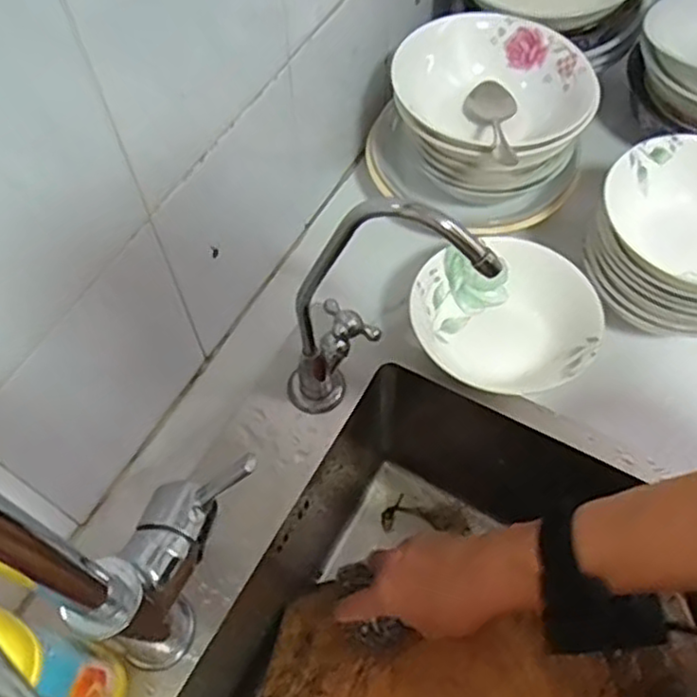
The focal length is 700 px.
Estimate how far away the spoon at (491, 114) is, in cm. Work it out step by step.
Opposite edges: (476, 85), (517, 163)
Physical size across the view ≈ 6.8 cm
Apparent size = √((517 − 476)² + (163 − 85)²) = 88 px
Distance from the camera = focal length × physical size ÷ apparent size = 700 × 6.8 ÷ 88 = 54.1 cm
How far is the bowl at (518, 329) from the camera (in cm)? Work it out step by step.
Opposite edges: (409, 319), (605, 320)
Physical size across the view ≈ 14.9 cm
Apparent size = √((605 − 409)² + (320 − 319)²) = 196 px
Distance from the camera = focal length × physical size ÷ apparent size = 700 × 14.9 ÷ 196 = 53.2 cm
